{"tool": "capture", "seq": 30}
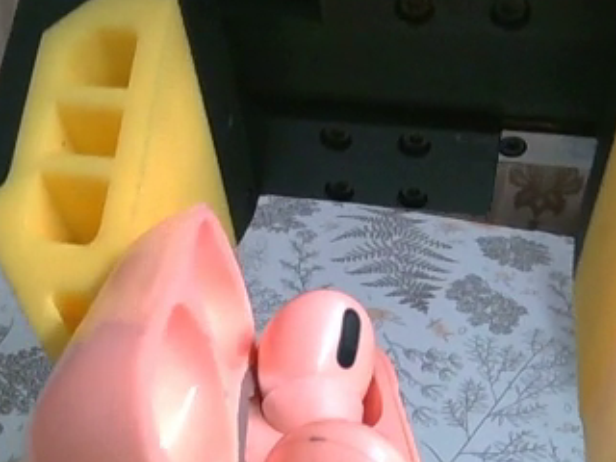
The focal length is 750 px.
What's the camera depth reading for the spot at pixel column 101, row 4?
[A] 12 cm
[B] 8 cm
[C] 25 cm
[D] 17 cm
A
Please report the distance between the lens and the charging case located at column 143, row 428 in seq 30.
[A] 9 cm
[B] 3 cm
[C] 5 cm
C
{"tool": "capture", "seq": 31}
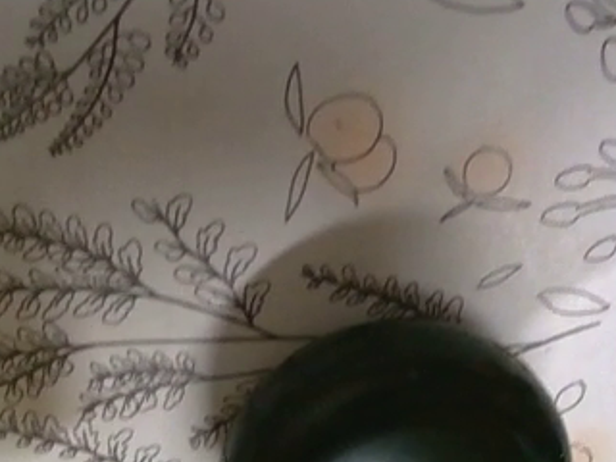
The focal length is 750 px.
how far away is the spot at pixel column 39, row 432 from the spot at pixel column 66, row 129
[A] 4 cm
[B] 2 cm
A
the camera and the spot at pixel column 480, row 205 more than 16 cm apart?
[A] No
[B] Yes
A
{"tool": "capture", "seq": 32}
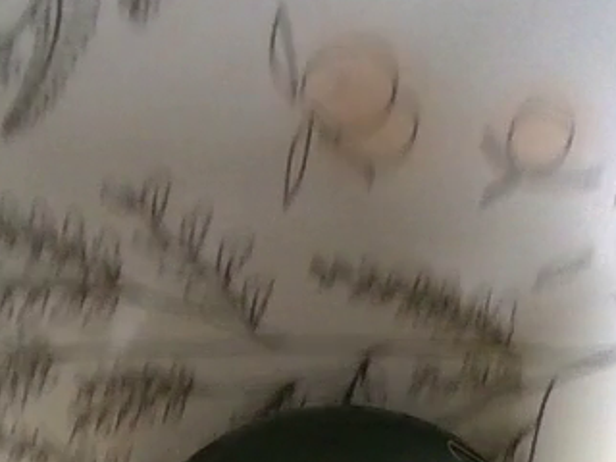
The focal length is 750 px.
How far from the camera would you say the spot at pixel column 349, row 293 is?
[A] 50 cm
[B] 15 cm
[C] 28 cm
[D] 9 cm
D
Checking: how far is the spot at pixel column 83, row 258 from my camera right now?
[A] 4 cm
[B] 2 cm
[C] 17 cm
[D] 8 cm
D
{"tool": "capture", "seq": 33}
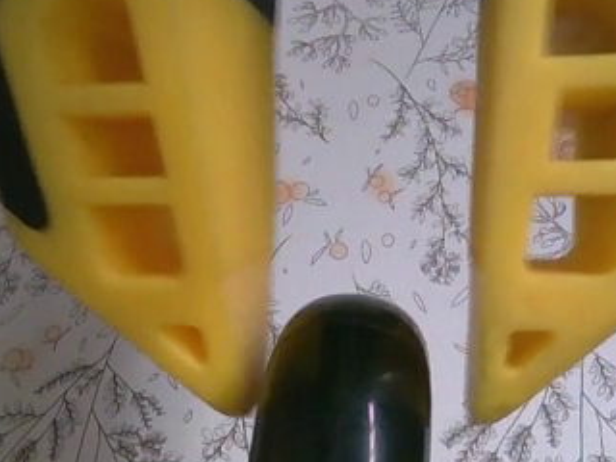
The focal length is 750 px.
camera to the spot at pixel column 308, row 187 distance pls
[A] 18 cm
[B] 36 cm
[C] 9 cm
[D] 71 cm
B
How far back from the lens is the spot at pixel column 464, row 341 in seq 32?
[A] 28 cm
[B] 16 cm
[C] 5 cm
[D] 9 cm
D
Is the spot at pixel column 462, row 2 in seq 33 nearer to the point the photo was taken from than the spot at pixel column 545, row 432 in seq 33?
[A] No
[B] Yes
A
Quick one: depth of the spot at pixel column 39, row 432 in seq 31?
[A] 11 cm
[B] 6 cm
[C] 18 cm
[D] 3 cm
A
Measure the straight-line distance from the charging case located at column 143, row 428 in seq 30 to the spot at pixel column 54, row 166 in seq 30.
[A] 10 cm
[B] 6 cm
B
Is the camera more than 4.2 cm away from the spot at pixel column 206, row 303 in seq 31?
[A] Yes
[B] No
A
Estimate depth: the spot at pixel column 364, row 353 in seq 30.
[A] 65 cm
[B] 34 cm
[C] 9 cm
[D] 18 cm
C
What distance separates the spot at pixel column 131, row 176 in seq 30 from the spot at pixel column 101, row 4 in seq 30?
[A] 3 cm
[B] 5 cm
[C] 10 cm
A
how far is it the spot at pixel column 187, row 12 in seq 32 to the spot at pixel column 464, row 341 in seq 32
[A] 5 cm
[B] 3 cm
A
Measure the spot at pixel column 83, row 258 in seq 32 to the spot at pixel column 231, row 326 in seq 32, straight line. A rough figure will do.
2 cm
